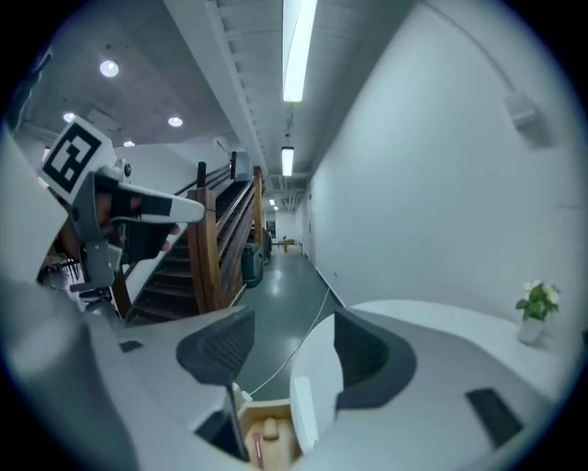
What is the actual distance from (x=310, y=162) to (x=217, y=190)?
2.716 m

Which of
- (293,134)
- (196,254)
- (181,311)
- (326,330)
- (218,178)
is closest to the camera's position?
(326,330)

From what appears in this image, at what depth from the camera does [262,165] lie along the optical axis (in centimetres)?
279.0

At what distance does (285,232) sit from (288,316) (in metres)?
3.760

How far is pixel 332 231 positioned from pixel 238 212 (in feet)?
4.283

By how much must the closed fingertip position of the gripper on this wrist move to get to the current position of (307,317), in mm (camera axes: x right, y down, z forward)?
(155, 860, 1362)

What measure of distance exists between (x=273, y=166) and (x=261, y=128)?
1.493 metres

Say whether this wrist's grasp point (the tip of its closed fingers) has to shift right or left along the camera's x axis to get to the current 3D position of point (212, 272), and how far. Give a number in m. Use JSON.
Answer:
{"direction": "left", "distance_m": 0.599}

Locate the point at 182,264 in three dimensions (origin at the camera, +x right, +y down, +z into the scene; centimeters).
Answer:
(-160.5, 37.1, 165.3)

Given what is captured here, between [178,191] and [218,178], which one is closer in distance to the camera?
[178,191]

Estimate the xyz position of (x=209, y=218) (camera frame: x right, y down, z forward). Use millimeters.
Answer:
(-614, -146, 911)

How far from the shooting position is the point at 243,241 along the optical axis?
2176 mm

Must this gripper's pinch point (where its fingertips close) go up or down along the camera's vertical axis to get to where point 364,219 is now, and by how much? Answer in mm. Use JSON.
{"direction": "up", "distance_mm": 212}

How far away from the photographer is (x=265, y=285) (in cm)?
237.2

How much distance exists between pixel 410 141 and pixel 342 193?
1.007m

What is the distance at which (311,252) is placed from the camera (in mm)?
3667

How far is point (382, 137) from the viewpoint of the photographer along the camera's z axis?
70.1 cm

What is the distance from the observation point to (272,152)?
2615mm

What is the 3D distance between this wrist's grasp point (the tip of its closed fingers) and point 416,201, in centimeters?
78.3

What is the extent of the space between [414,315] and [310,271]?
2870mm

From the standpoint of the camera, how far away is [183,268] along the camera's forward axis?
165.0 centimetres

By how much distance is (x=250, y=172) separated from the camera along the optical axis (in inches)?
189.52

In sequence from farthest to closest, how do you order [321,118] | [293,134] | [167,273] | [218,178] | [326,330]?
1. [218,178]
2. [293,134]
3. [321,118]
4. [167,273]
5. [326,330]

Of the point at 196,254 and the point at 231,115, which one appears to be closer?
the point at 196,254

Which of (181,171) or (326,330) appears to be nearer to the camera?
(326,330)

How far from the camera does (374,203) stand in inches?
35.97

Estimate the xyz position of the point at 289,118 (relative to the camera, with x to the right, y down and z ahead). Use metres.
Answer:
(-0.067, -1.752, 1.645)
